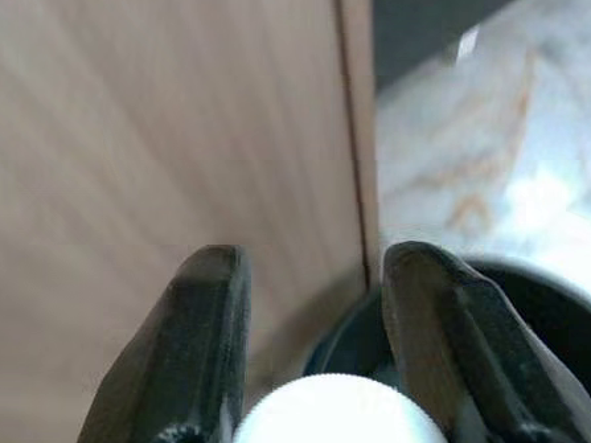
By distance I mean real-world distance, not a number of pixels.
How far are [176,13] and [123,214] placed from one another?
0.098 m

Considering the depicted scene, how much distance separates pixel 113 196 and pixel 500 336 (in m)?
0.191

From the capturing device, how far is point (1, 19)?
0.463ft

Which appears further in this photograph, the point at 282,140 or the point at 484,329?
the point at 282,140

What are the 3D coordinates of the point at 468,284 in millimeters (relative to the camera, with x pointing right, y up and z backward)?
(23, -9, -73)

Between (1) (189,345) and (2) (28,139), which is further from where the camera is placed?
(2) (28,139)

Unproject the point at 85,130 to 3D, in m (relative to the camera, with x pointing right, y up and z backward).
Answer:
(-0.075, 0.032, -0.188)

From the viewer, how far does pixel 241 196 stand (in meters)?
0.293

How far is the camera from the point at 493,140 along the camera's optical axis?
0.896m

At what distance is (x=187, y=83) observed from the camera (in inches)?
7.99

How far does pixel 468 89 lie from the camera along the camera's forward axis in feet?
3.095

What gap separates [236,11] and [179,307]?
15.0 centimetres

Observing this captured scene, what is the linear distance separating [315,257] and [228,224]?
0.504ft

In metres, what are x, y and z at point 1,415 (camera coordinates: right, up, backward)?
(-0.173, -0.114, -0.308)

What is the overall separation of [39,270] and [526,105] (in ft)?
2.873

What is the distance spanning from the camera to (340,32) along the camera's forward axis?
0.240 m

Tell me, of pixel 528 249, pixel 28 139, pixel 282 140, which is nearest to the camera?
pixel 28 139

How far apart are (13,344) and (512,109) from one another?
0.864m

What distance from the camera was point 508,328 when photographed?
65 millimetres

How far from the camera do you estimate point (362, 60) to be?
26.7cm

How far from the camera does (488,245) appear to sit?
826mm

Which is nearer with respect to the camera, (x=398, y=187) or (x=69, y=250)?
(x=69, y=250)

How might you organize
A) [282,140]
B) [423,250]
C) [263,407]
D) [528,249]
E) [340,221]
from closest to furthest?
[263,407], [423,250], [282,140], [340,221], [528,249]
